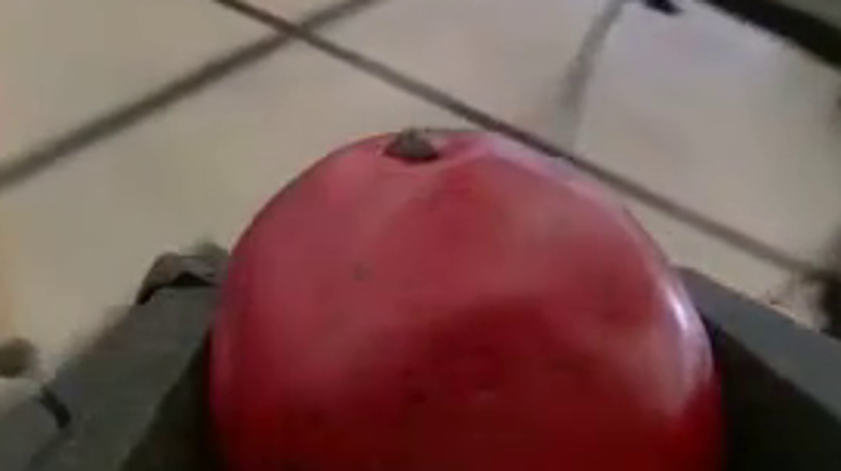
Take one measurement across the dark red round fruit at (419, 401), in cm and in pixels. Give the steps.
Physical size ≈ 4.1 cm
Edge pixels: (211, 401), (719, 401)
Apparent size = 719 - 211 = 508 px
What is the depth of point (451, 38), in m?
2.955
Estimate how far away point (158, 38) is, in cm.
263.8
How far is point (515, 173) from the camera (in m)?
0.084
